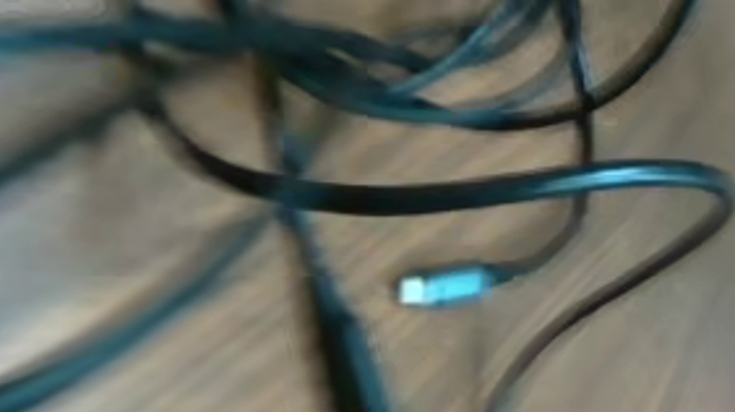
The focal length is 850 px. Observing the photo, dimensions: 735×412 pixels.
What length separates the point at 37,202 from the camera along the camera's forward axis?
6.10 inches

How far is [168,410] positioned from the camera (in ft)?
0.554

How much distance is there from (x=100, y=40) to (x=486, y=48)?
13.2 centimetres

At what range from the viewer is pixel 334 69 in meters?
0.212

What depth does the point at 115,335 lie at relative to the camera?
0.163m

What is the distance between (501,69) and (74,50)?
0.480ft

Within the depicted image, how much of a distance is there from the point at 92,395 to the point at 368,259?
0.080 meters

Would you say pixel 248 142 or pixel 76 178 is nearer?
pixel 76 178

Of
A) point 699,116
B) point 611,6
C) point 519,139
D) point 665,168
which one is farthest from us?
point 699,116

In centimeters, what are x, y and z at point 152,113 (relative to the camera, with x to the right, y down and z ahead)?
(-4.2, -1.8, 17.4)

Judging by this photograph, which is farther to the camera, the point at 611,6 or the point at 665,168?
the point at 665,168

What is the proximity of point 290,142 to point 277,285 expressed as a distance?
3.4 centimetres

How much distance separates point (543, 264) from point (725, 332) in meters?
0.178

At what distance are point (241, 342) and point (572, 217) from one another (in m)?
0.153

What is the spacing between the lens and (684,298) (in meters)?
0.367

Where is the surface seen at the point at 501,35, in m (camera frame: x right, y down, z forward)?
(0.044, -0.055, 0.274)

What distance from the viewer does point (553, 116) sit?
294mm

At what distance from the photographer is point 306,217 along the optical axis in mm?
202

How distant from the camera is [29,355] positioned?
150 mm

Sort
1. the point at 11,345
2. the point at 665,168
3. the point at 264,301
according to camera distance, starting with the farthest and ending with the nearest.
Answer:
1. the point at 665,168
2. the point at 264,301
3. the point at 11,345

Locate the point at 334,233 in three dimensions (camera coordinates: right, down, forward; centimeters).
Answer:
(-0.7, 0.7, 20.8)

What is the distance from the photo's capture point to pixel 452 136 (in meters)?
0.247

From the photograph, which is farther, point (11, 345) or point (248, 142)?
point (248, 142)
